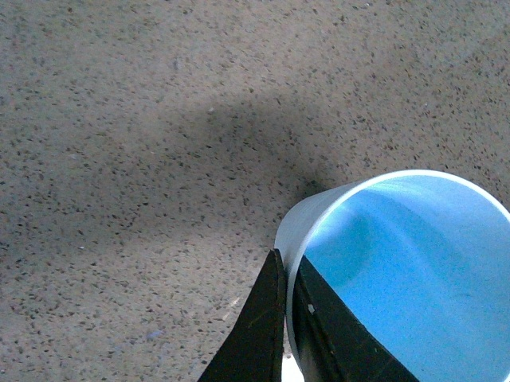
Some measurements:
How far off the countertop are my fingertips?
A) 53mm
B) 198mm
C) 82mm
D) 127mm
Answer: C
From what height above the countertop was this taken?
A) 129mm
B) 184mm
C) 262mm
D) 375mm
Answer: B
